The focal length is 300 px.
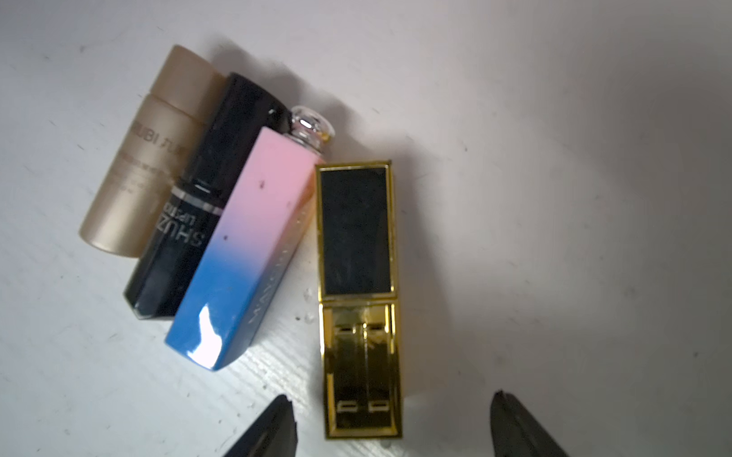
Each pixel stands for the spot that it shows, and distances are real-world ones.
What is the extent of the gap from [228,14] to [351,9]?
1.78 inches

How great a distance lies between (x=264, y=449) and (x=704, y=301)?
14.6 centimetres

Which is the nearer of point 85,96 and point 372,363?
point 372,363

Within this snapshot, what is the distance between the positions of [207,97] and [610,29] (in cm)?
13.9

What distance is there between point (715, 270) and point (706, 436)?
54 mm

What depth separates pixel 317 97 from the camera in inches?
4.41

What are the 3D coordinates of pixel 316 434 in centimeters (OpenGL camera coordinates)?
(-1.8, -7.0, -11.0)

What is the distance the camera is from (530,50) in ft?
0.341

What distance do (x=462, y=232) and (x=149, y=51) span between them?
0.427 ft

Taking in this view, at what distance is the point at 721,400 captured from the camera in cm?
9.3

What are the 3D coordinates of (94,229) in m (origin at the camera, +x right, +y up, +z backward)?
(-0.083, -0.001, -0.102)

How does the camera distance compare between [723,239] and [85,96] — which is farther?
[85,96]

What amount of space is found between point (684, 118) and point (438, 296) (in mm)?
104

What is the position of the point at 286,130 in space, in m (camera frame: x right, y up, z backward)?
(-0.025, 0.029, -0.100)

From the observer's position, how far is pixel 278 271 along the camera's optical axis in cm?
10.3

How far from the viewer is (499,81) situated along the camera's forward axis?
10.5 centimetres

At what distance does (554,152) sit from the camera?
0.102 meters

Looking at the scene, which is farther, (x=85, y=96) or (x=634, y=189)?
(x=85, y=96)

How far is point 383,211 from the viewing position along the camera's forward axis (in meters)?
0.087

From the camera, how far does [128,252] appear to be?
10.4cm

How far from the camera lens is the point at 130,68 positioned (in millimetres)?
121
